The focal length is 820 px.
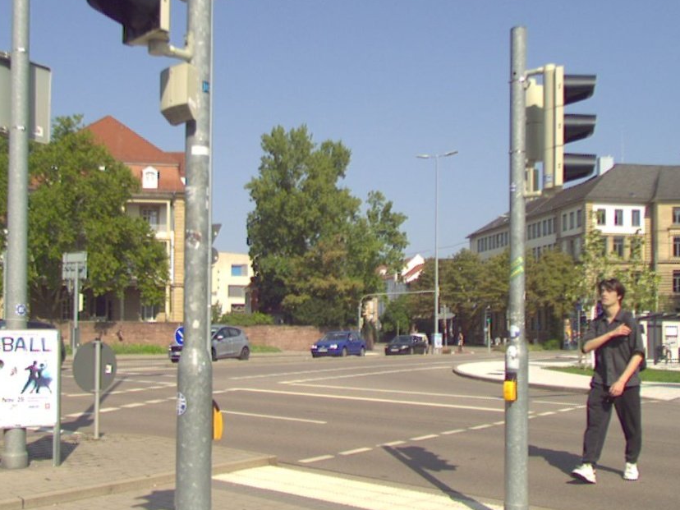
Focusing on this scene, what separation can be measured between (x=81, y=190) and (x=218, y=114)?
62.9 m

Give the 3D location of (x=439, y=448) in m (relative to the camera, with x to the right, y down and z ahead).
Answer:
(1.16, 2.21, 9.69)

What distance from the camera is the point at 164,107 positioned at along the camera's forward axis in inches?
140

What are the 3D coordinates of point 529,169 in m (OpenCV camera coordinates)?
(1.31, -0.57, 6.00)

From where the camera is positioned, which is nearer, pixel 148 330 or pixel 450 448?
pixel 450 448

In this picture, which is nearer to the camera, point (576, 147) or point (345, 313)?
point (576, 147)

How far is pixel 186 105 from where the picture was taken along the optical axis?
3.49 m

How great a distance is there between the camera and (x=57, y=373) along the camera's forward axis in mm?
7308

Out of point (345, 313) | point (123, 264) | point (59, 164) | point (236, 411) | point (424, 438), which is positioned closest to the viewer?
point (424, 438)

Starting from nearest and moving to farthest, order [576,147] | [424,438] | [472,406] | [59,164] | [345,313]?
[576,147]
[424,438]
[472,406]
[59,164]
[345,313]

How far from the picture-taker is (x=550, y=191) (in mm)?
5868

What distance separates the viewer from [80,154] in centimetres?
6682

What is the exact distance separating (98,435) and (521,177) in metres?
7.00

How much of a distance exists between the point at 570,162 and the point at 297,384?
1450cm

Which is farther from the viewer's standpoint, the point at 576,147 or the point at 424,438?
the point at 424,438

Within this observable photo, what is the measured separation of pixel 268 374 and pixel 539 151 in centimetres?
1882

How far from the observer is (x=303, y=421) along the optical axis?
12.2 meters

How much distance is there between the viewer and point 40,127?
7.88m

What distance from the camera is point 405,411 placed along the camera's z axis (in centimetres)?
1352

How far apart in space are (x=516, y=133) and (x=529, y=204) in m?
0.50

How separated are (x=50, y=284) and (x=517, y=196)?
63384 mm

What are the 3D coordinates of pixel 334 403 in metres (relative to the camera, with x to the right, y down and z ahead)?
(-0.11, 2.62, 14.79)

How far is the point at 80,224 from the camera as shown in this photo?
64.3 m
